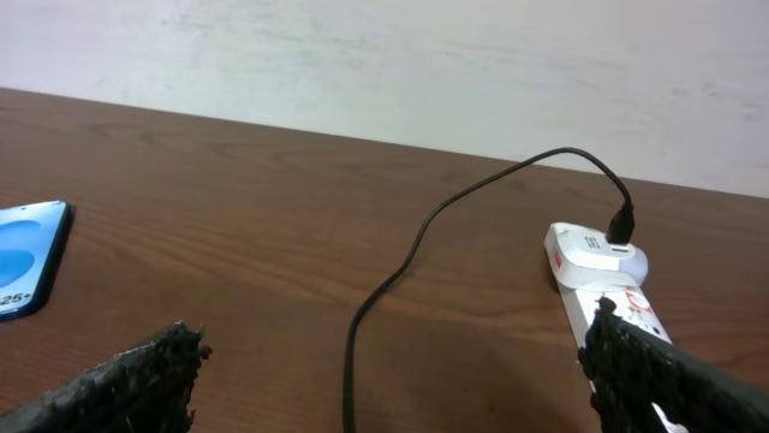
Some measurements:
To line the gripper up with the phone at pixel (36, 224), it needs to move 32.4 centimeters left.
The scene depth at the phone at pixel (36, 224) is 36.1 centimeters.
